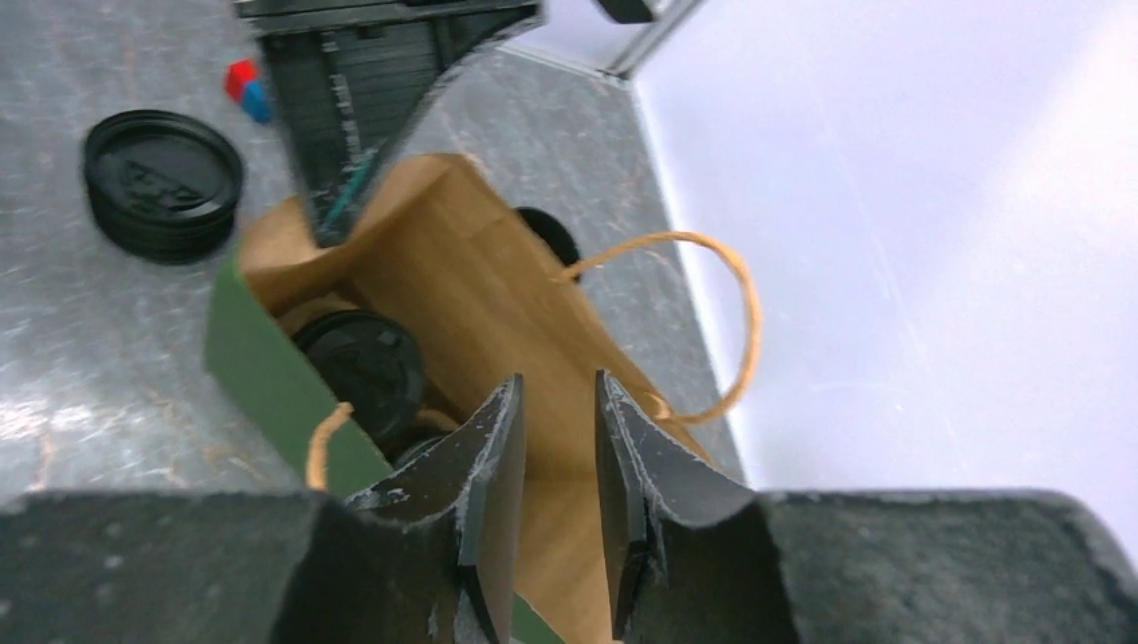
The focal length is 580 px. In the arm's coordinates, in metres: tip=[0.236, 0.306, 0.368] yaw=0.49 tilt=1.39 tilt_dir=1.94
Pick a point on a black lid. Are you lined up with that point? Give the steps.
Black lid: at (164, 173)
Where the gripper would land if lowered vertically: (279, 531)
Gap right in the image ≈ -0.133 m
Gap up in the image ≈ 0.220 m
Image right, in the arm's axes = (cos(yaw), sin(yaw)) = (cos(0.49), sin(0.49)) = (0.882, 0.471)
Image up, in the arm's axes = (-sin(yaw), cos(yaw)) = (-0.471, 0.882)
Move = gap right × image right + gap up × image up = -0.133 × (0.882, 0.471) + 0.220 × (-0.471, 0.882) = (-0.221, 0.131) m
Target = tip + move = (0.236, 0.306) + (-0.221, 0.131) = (0.015, 0.437) m
Distance to move = √((-0.221)² + 0.131²) = 0.257 m
Lined up (within 0.02 m)? 0.257 ≥ 0.02, so no
